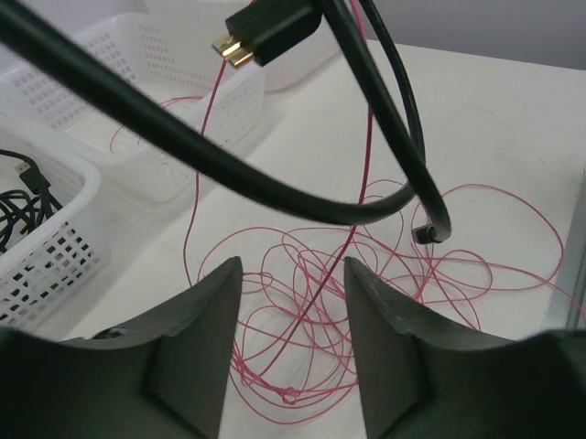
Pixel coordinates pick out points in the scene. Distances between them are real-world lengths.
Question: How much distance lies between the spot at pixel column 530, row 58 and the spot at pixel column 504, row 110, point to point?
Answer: 19.8cm

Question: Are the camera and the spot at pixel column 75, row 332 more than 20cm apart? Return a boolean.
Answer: True

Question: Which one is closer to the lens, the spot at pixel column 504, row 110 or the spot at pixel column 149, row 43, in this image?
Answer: The spot at pixel column 504, row 110

